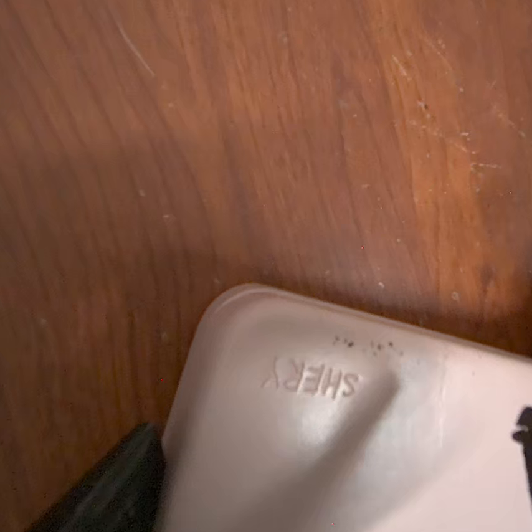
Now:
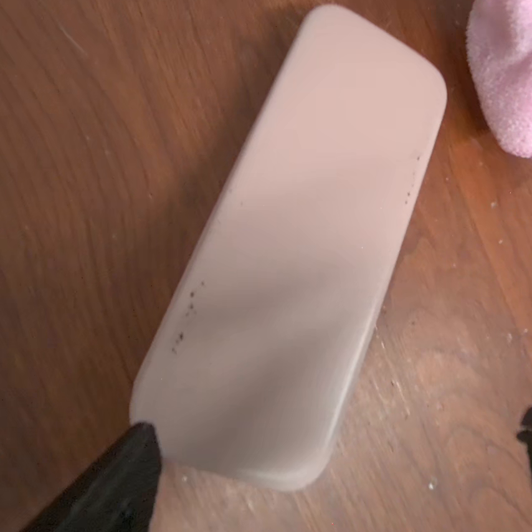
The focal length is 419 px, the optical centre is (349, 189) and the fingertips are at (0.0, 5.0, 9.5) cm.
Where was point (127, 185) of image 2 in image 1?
[188, 266]
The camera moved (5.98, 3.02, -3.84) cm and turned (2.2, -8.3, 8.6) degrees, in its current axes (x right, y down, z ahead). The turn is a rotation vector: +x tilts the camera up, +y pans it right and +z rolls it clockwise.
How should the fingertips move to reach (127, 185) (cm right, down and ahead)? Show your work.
In image 1: (188, 266)
Lens distortion: small
With the camera's turn undone = (188, 266) rotated by (-2.2, 8.3, -8.6) degrees = (267, 297)
Disparity in x = 267 - 127 = 140 px
Pixels from centre = 267 - 349 = -82 px
Depth = (focal length * move right - pixels from centre * move ahead) / disparity = (419 * 5.98 - (-82) * (-3.84)) / 140 = (2505.62 - 314.88) / 140 = 2190.74 / 140 = 15.6 cm
Right of the camera = (x - centre x) * depth / focal length = (127 - 349) * 15.6 / 419 = -8.3 cm
Down from the camera = (y - centre y) * depth / focal length = (185 - 189) * 15.6 / 419 = -0.1 cm
From the fingertips = (right, down, depth) - fingertips = (-8.3, -0.1, 15.6) - (0.0, 5.0, 9.5) = (-8.3, -5.1, 6.1) cm
Between the fingers? no
